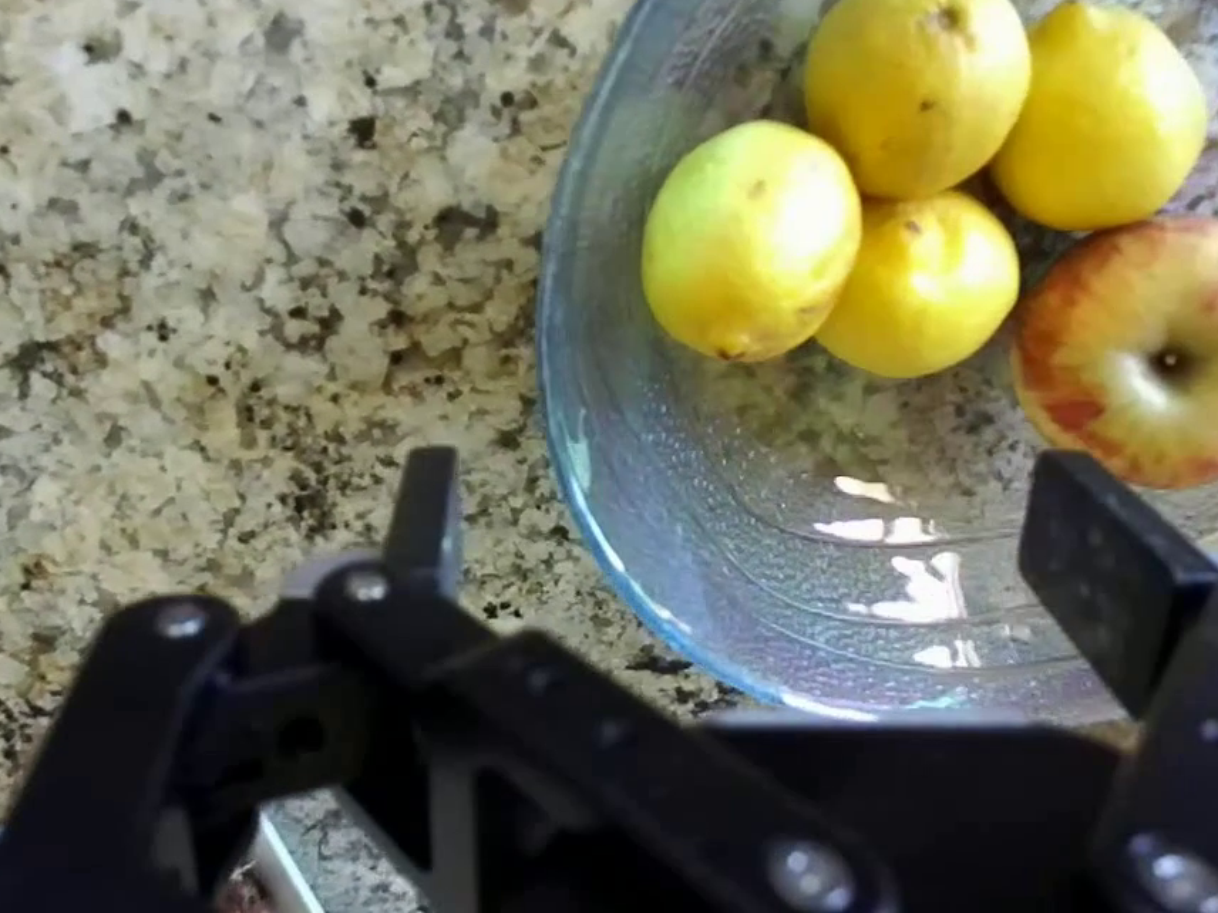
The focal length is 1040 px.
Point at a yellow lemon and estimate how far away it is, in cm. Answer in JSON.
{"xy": [928, 296], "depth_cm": 29.1}
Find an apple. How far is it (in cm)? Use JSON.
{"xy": [1168, 360], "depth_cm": 29.8}
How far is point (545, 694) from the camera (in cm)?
9.0
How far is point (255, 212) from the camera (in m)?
0.339
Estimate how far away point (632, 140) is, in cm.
26.6
